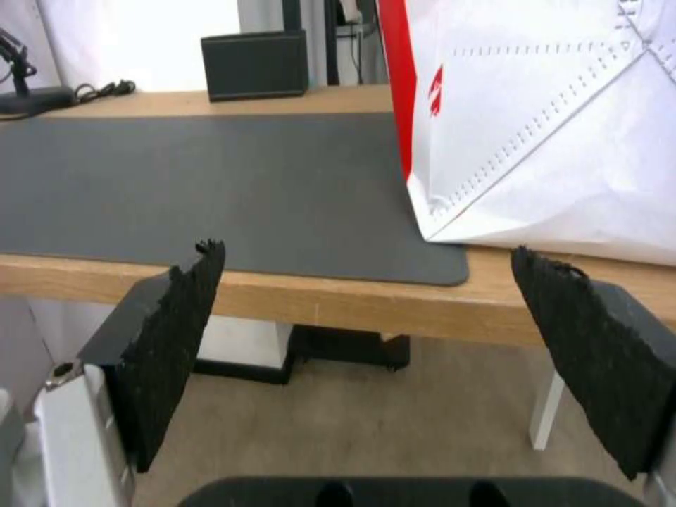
The true length of the black box seen at (247, 65), not its pixel size, is 21.1 centimetres.
Taking depth into account, the bag seen at (536, 104) and the black box seen at (247, 65) are 63.4 centimetres apart.
From where the picture was taken, the bag seen at (536, 104) is about 19.4 centimetres away.
